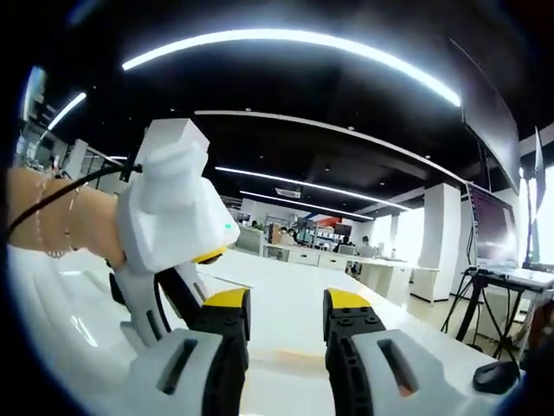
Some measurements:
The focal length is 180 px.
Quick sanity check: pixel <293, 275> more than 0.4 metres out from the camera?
yes
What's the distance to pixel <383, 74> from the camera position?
1.49 metres
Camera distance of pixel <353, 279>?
0.83 metres
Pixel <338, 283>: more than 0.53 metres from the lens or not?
yes
